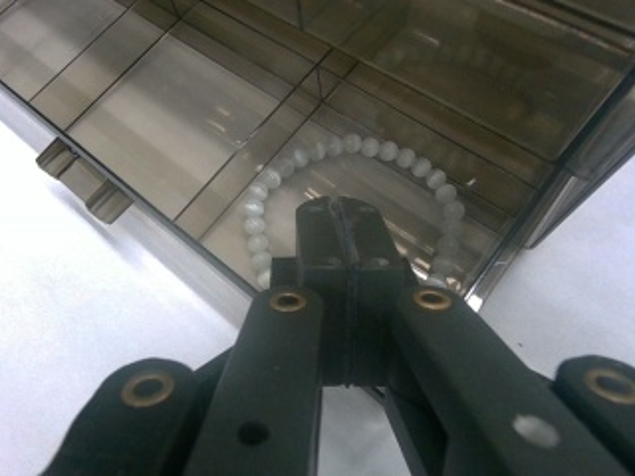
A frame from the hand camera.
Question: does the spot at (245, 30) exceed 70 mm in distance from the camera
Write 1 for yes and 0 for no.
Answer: 1

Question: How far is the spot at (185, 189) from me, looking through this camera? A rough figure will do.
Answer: 141 mm.

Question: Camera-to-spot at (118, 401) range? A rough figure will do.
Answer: 55 mm.

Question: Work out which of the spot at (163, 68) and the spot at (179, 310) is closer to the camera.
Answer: The spot at (179, 310).

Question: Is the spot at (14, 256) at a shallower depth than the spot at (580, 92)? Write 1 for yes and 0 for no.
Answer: 0

